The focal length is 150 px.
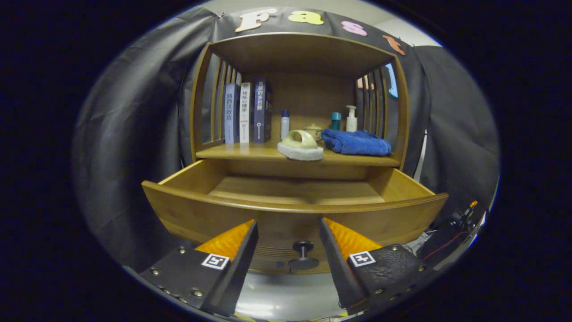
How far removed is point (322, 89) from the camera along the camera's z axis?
56.8cm

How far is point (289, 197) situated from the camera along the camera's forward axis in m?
0.370

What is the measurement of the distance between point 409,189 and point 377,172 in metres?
0.155

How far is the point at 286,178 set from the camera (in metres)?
0.474

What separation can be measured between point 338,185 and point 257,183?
249 mm

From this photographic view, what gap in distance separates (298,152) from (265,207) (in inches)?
6.83

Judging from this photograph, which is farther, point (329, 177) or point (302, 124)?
point (302, 124)

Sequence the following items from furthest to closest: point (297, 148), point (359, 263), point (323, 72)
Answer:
1. point (323, 72)
2. point (297, 148)
3. point (359, 263)

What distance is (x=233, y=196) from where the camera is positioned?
14.09 inches

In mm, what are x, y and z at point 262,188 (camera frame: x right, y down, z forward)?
(-74, 69, 411)

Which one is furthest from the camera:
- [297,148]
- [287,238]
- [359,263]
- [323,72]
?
[323,72]

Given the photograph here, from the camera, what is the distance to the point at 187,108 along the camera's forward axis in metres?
0.535

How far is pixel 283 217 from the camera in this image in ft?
0.461

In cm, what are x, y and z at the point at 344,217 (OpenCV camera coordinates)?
(5.9, 6.1, 13.9)

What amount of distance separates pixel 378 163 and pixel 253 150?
1.032 feet

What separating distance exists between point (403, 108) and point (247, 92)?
49.0 centimetres

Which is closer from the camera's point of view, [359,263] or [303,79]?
[359,263]

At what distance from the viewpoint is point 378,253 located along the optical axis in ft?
0.209

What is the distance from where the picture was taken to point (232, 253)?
0.080 metres

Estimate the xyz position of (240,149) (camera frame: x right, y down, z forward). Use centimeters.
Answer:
(-13.0, -5.3, 37.5)

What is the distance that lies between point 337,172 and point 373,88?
41.1 centimetres

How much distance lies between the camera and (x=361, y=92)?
527 millimetres

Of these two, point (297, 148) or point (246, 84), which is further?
point (246, 84)
